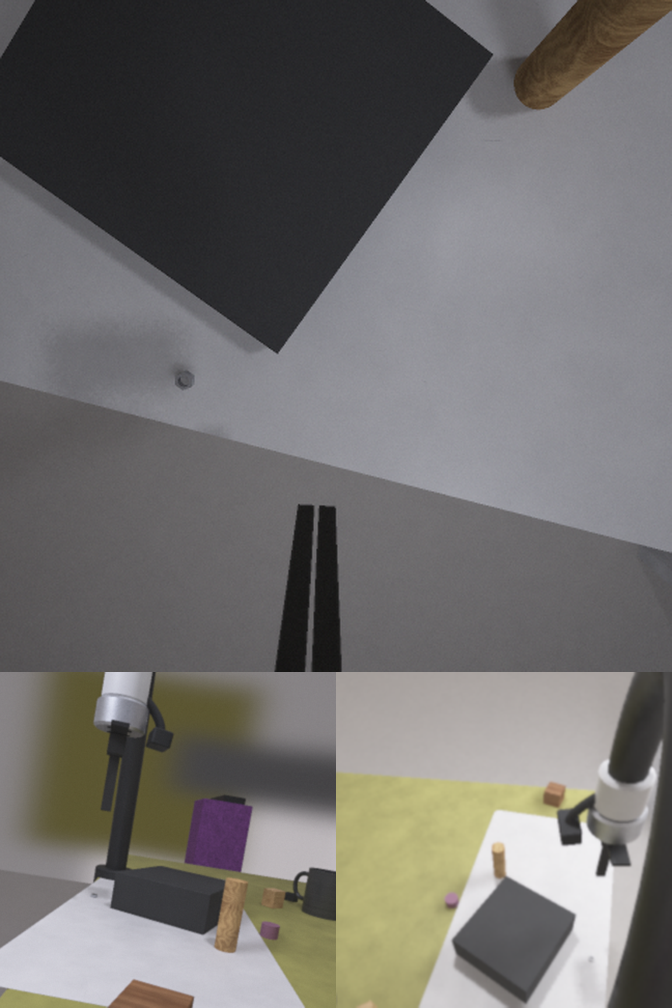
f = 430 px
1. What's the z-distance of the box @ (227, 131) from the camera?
About 18.1 cm.
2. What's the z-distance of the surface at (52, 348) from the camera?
About 24.7 cm.
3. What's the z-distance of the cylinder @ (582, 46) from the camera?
About 18.4 cm.
